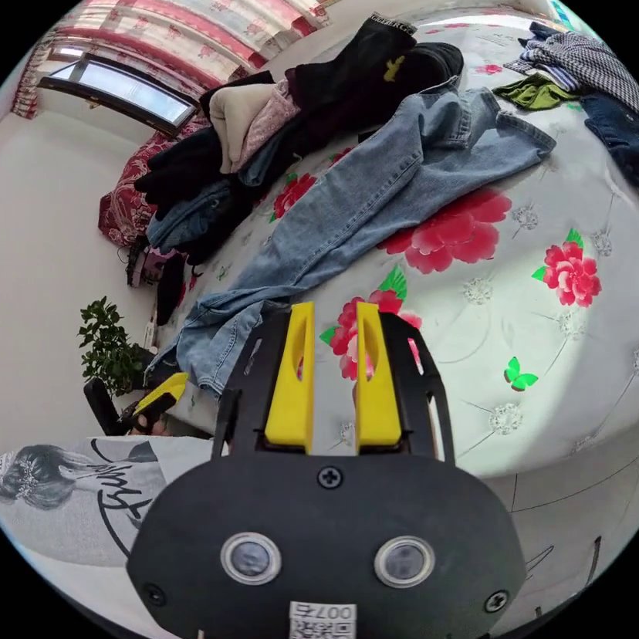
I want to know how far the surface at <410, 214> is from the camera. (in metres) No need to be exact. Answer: 0.28 metres or so.
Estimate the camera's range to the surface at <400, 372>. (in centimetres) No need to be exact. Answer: 8 centimetres.
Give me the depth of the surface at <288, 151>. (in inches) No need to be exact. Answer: Estimated at 20 inches.
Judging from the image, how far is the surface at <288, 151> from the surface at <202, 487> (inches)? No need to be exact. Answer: The distance is about 27 inches.
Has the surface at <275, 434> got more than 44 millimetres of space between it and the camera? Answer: yes
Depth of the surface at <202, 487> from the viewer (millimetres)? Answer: Somewhere near 42 millimetres.
